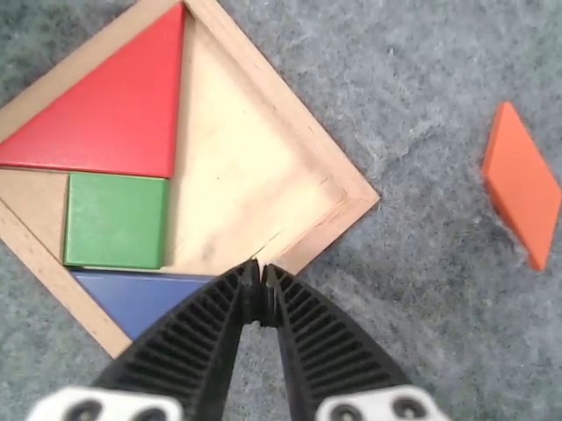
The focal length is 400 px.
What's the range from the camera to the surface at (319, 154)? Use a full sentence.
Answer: The depth of the surface at (319, 154) is 17.0 centimeters.
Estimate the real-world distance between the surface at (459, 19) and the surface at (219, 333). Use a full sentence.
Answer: distance from the surface at (459, 19) to the surface at (219, 333) is roughly 17.0 centimeters
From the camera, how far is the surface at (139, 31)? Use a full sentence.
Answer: In camera coordinates, the surface at (139, 31) has a depth of 16.1 centimeters.
